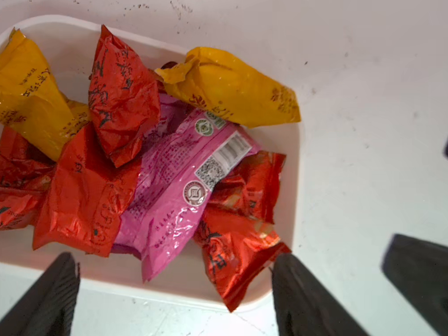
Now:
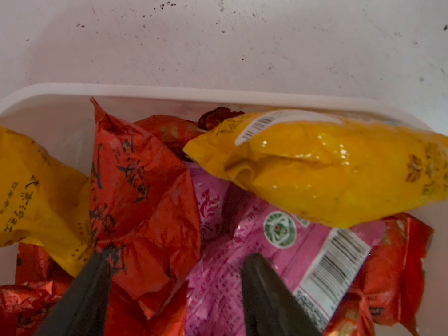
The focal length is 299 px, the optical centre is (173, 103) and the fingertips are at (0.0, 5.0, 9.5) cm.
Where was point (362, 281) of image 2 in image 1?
[246, 178]
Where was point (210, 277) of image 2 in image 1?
[156, 156]
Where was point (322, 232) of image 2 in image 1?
[227, 133]
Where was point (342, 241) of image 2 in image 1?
[237, 140]
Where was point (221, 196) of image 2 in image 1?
[168, 117]
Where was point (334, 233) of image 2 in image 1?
[233, 135]
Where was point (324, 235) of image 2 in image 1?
[228, 134]
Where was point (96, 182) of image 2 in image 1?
[98, 73]
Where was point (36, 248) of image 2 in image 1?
[17, 138]
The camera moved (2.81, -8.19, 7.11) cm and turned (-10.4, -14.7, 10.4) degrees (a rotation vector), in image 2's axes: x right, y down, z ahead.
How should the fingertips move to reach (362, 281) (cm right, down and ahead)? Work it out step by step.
Same point in image 1: (246, 178)
Lens distortion: small
Corrected for the turn = (246, 178) rotated by (10.4, 14.7, -10.4) degrees = (340, 104)
Shift in y = 104 - 281 = -177 px
Pixels from centre = 104 - 103 = 1 px
Depth = (focal length × move down - pixels from centre × move ahead) / shift = (299 × (-8.19) - 1 × 7.11) / (-177) = (-2448.81 - 7.11) / (-177) = -2455.92 / (-177) = 13.9 cm
Right of the camera ≈ 8.8 cm
Down from the camera ≈ 7.8 cm
Offset = (right, down, depth) - fingertips = (8.8, 7.8, 13.9) - (0.0, 5.0, 9.5) = (8.8, 2.8, 4.4) cm
If I closed now, would that point be between the fingertips? no
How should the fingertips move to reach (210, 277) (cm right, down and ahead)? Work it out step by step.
Same point in image 1: (156, 156)
Lens distortion: small
Corrected for the turn = (156, 156) rotated by (10.4, 14.7, -10.4) degrees = (238, 97)
Shift in y = 97 - 277 = -180 px
Pixels from centre = 97 - 103 = -6 px
Depth = (focal length × move down - pixels from centre × move ahead) / shift = (299 × (-8.19) - (-6) × 7.11) / (-180) = (-2448.81 - (-42.66)) / (-180) = -2406.15 / (-180) = 13.4 cm
Right of the camera ≈ 1.6 cm
Down from the camera ≈ 7.3 cm
Offset = (right, down, depth) - fingertips = (1.6, 7.3, 13.4) - (0.0, 5.0, 9.5) = (1.6, 2.3, 3.9) cm
If I closed now, would that point be between the fingertips? no
